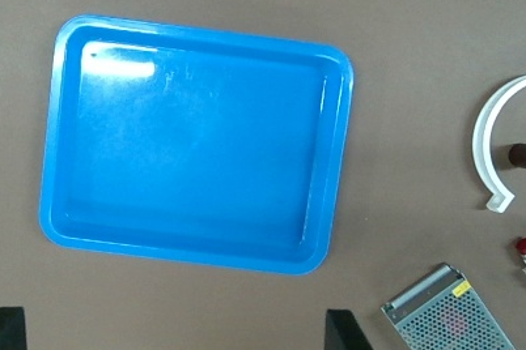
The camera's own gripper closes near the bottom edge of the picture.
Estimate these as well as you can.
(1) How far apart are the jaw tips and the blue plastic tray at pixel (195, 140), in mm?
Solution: approx 439 mm
